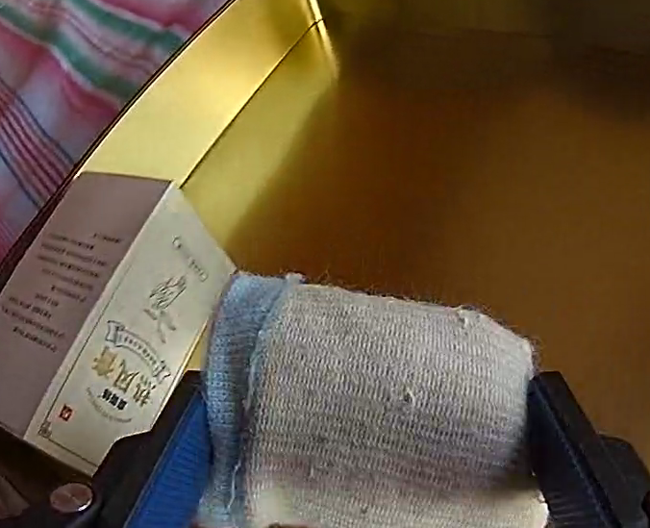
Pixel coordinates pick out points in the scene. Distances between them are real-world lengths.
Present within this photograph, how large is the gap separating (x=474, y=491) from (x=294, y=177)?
0.178m

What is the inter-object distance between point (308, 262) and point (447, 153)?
0.074m

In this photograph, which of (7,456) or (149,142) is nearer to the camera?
(7,456)

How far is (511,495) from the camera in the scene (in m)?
0.097

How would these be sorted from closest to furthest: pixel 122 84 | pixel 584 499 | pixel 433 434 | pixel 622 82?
1. pixel 584 499
2. pixel 433 434
3. pixel 622 82
4. pixel 122 84

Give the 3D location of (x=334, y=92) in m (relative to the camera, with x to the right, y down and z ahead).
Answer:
(0.004, -0.083, 0.277)

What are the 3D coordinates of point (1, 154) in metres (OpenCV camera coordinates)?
(-0.205, -0.065, 0.327)

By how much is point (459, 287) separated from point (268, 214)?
8.6 centimetres

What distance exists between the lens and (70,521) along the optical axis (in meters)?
0.071

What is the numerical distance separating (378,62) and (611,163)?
0.416ft

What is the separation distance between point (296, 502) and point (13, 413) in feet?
0.326

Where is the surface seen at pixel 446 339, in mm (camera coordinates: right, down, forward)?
(22, 14, 108)

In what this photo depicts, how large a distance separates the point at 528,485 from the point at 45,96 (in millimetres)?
371

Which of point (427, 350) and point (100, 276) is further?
point (100, 276)

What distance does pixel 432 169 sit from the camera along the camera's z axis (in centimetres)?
23.6

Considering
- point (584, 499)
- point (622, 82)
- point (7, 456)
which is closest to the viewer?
point (584, 499)

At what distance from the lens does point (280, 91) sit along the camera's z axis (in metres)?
0.289

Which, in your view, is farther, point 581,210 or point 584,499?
point 581,210

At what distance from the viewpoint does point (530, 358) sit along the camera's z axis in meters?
0.109

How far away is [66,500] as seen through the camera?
2.93 inches

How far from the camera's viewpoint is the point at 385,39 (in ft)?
0.955

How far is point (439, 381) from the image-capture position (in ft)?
0.337

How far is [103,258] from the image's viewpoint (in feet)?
0.588
